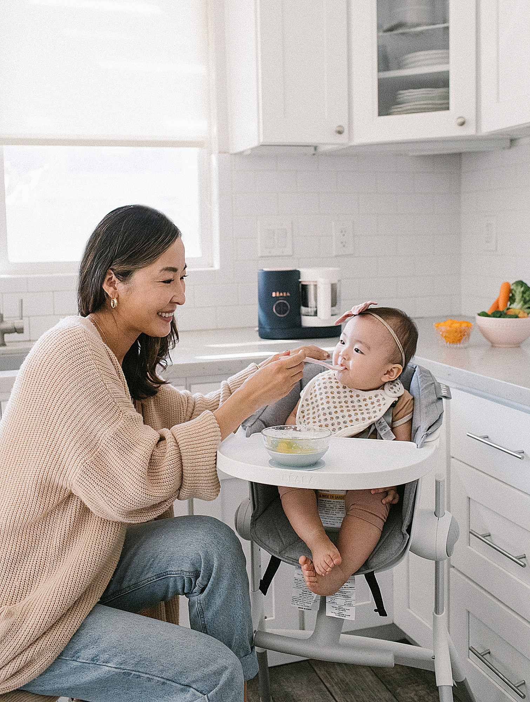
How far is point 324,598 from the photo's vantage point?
1.54 m

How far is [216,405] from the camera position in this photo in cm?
181

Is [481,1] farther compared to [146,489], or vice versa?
[481,1]

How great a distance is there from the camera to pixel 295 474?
125cm

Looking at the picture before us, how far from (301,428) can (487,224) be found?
6.14ft

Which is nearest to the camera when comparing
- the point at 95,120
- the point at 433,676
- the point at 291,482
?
the point at 291,482

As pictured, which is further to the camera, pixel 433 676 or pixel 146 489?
pixel 433 676

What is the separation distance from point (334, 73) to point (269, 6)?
32cm

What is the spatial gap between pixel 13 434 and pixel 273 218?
1809mm

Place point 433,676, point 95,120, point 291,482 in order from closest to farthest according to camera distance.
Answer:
point 291,482, point 433,676, point 95,120

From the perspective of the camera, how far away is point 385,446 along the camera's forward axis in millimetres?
1419

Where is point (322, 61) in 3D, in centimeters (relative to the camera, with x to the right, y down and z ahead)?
(20, -103, 254)

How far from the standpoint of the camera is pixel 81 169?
2.76 meters

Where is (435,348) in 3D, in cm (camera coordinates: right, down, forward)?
(55, -1, 231)

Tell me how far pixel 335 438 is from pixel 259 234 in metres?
1.57

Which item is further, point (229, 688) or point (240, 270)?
point (240, 270)

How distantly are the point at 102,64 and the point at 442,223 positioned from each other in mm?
1561

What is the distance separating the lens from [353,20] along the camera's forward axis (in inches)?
99.9

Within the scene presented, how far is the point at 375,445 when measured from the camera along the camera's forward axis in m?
1.43

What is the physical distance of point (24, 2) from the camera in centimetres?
259

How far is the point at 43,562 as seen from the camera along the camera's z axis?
4.46 feet

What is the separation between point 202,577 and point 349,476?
1.39 feet

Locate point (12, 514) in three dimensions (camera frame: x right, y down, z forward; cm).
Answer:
(-47, 30, 133)
